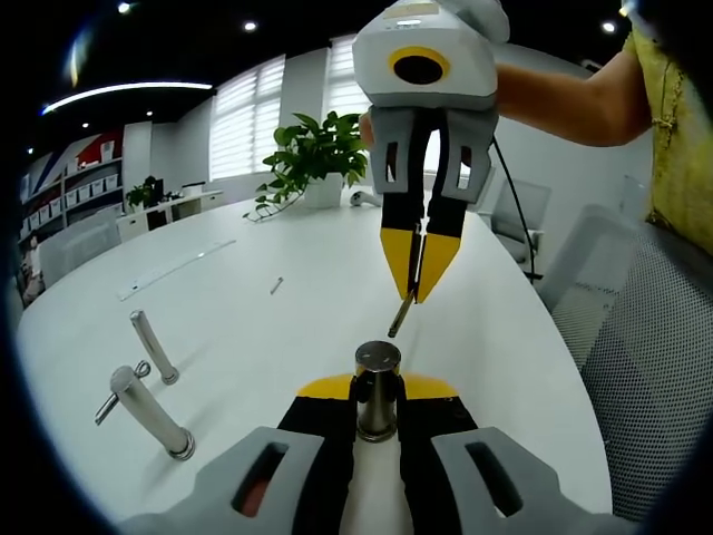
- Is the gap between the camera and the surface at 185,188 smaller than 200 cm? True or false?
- False
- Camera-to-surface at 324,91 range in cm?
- 206.5 cm
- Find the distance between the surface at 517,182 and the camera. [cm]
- 151.9 cm
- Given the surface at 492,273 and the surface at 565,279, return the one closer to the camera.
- The surface at 565,279
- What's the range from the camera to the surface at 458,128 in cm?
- 11.4 cm
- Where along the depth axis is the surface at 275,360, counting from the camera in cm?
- 16.6 cm
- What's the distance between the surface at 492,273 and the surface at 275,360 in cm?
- 32.0 cm
